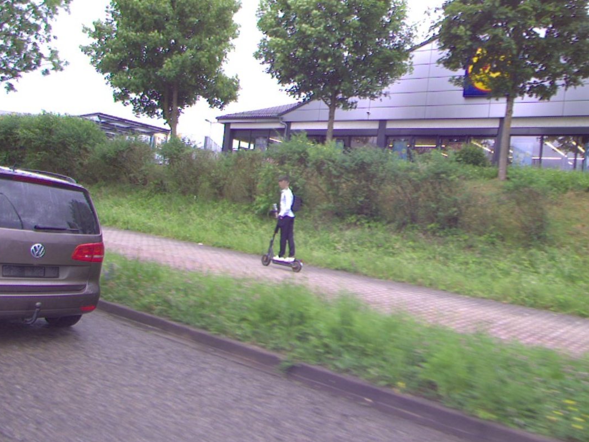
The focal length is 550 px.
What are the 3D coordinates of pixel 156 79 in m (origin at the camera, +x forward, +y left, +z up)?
(28.49, 6.73, 6.78)

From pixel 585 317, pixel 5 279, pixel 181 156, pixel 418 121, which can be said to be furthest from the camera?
pixel 418 121

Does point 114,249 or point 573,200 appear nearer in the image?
point 114,249

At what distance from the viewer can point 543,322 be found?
8.73 metres

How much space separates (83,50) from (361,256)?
1864cm

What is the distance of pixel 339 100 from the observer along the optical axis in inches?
882

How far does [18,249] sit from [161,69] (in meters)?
28.0

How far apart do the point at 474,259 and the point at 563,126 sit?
11.7 metres

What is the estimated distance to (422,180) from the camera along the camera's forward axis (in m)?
14.5

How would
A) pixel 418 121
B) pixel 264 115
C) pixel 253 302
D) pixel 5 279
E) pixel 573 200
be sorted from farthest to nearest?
pixel 264 115
pixel 418 121
pixel 573 200
pixel 253 302
pixel 5 279

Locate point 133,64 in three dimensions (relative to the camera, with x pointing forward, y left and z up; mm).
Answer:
(27028, 7406, 7077)

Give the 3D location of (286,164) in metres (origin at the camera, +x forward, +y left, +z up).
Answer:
(19.14, 0.21, 1.89)

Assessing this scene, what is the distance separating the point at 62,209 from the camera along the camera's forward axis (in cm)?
584

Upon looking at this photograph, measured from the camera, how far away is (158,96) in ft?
95.8

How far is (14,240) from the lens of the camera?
15.7 feet

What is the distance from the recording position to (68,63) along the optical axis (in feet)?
52.1

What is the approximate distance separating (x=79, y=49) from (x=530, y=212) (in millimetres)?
22372

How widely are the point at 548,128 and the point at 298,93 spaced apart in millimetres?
10656

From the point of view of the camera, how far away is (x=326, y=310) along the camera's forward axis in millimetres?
6618

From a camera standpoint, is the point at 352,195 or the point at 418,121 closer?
the point at 352,195

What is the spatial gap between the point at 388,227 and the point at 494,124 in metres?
10.8

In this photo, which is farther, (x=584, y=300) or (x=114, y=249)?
(x=584, y=300)

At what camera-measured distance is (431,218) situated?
15.4 m
